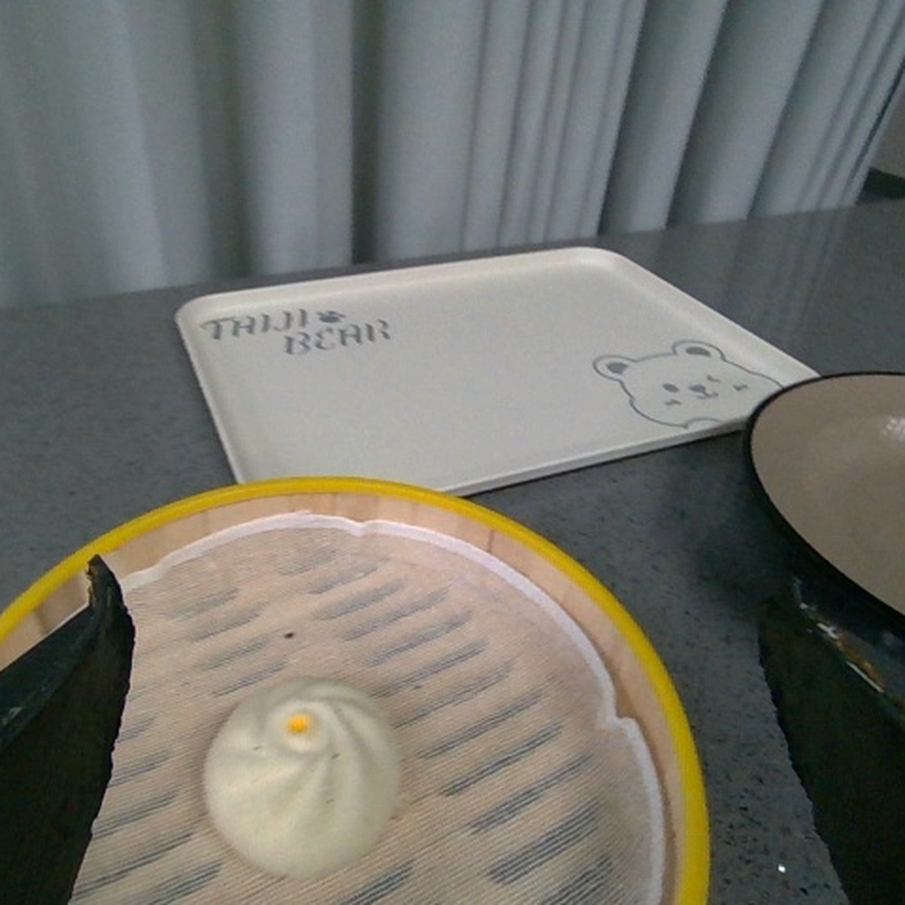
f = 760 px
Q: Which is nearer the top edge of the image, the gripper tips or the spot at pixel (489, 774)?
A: the gripper tips
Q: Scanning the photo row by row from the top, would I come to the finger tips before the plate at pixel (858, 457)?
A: no
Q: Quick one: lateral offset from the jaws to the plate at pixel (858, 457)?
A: right 9.9 inches
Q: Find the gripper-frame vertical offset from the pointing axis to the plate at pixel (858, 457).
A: down 5.0 inches
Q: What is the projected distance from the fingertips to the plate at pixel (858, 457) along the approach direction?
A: 10.5 inches
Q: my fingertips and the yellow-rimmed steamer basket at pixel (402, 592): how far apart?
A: 8.0 inches
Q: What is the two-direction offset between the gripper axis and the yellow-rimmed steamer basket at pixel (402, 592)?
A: right 0.2 inches / down 5.0 inches
